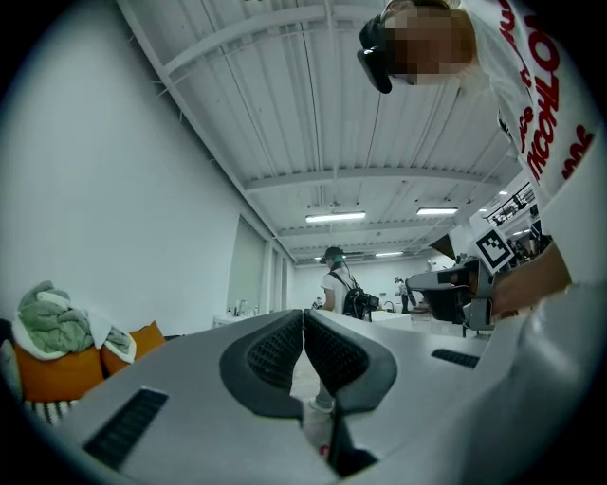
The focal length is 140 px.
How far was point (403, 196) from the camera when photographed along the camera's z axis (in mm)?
2801

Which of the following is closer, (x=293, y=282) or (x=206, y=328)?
(x=206, y=328)

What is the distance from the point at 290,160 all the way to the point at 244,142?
0.734 m

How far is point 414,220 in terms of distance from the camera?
12.506 feet

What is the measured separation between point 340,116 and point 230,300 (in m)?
3.215

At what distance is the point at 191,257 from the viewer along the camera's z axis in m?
1.368

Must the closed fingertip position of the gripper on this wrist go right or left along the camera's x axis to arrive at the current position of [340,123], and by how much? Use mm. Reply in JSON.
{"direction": "right", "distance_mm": 457}

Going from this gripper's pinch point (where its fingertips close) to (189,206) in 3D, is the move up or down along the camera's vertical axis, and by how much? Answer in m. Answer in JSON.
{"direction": "up", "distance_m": 0.434}

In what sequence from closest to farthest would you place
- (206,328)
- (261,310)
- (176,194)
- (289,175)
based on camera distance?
(176,194) → (206,328) → (289,175) → (261,310)

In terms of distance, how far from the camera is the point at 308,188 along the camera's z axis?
2.672m

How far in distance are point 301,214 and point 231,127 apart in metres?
2.401

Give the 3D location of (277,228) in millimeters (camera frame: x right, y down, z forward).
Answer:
(-755, -309, 4168)

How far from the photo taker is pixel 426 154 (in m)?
1.739

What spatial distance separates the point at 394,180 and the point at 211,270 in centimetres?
316.9

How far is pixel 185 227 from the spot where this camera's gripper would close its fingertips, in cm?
178.1

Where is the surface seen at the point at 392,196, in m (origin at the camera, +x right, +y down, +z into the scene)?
(1.981, -0.953, 2.839)

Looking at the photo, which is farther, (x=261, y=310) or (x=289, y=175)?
(x=261, y=310)

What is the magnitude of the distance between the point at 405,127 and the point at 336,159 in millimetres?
1104

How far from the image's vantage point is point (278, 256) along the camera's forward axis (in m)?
5.022

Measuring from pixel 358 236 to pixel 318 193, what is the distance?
2.538 meters

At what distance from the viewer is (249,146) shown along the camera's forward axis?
1773mm

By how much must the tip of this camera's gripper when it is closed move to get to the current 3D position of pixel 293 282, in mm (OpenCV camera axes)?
(-377, 1623, 5266)

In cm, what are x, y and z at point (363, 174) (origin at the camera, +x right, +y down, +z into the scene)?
(97.5, -104.2, 210.6)

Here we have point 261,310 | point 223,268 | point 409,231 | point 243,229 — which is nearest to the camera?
point 223,268

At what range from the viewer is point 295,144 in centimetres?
180.0

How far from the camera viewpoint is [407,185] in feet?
8.080

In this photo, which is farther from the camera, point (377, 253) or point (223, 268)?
point (377, 253)
